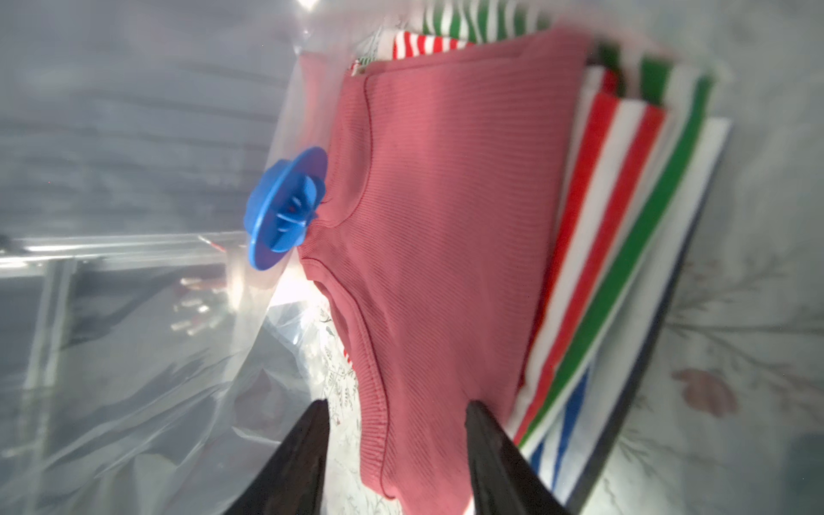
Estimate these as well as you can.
Question: In a right-to-left scan of the image, is the blue valve met before or after the midpoint?
Answer: after

Question: With the camera held level facing south, which way from centre lies the blue valve, west or east?
Answer: east

